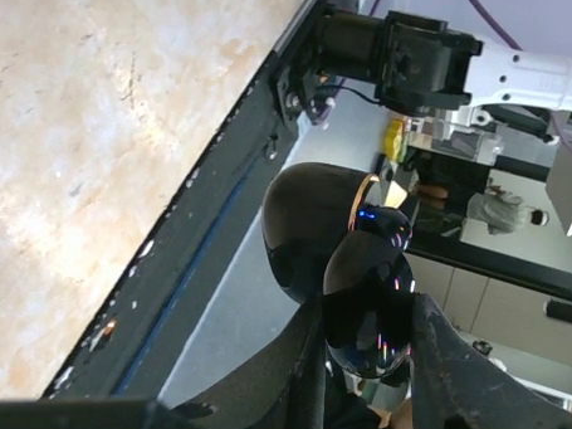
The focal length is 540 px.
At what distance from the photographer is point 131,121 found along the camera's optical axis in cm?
33.6

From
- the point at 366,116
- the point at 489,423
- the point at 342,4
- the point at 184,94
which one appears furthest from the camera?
the point at 366,116

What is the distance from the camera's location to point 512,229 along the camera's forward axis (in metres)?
4.21

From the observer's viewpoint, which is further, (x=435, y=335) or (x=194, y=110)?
(x=194, y=110)

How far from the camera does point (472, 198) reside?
426.0cm

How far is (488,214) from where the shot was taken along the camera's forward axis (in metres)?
4.21

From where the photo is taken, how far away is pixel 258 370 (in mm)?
93

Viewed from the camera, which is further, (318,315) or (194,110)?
(194,110)

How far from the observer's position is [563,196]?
115.6cm

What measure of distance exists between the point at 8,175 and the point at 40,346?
10.4 centimetres

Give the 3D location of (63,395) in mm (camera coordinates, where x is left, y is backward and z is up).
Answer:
(133, -348, -110)

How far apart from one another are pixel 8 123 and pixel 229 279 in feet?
0.93

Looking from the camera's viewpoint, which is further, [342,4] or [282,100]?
[342,4]

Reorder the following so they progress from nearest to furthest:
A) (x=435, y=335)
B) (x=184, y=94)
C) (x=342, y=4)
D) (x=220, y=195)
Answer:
(x=435, y=335) → (x=184, y=94) → (x=220, y=195) → (x=342, y=4)

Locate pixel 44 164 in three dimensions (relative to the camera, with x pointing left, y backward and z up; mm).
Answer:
(116, -286, 24)

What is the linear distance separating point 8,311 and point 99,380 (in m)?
0.11

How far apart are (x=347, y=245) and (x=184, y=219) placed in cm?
30.4

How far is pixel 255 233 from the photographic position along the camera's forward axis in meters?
0.55

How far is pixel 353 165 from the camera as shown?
82.8 centimetres

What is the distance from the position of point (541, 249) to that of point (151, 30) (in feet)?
14.54

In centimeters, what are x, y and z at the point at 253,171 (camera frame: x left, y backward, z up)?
(2.7, -49.5, 3.8)

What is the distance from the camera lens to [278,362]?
0.10 meters

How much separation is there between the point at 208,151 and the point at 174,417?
0.40 metres
